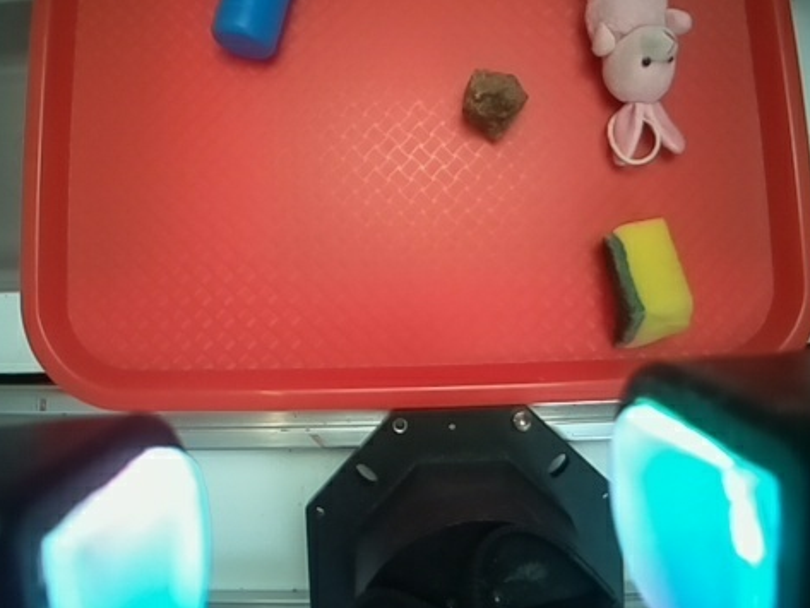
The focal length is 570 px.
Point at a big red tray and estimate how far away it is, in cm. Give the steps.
Pixel: (408, 326)
Opposite edges: (25, 131), (804, 120)
Apparent size = √((804 − 25)² + (131 − 120)²) = 779 px
True size ≈ 41.1 cm
Depth = focal length × true size ÷ apparent size = 570 × 41.1 ÷ 779 = 30.1 cm
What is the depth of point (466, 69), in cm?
30.1
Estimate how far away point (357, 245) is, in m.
0.292
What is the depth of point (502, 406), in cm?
27.3
